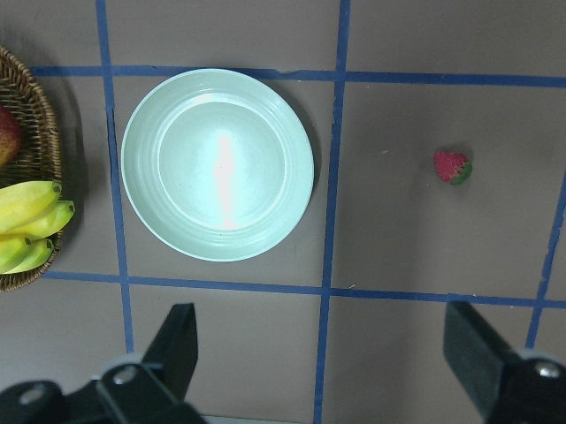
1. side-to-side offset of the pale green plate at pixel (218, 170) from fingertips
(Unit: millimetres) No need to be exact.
left 93
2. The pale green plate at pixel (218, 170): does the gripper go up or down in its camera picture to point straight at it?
up
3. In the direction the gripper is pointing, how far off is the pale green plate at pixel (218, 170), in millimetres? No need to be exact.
286
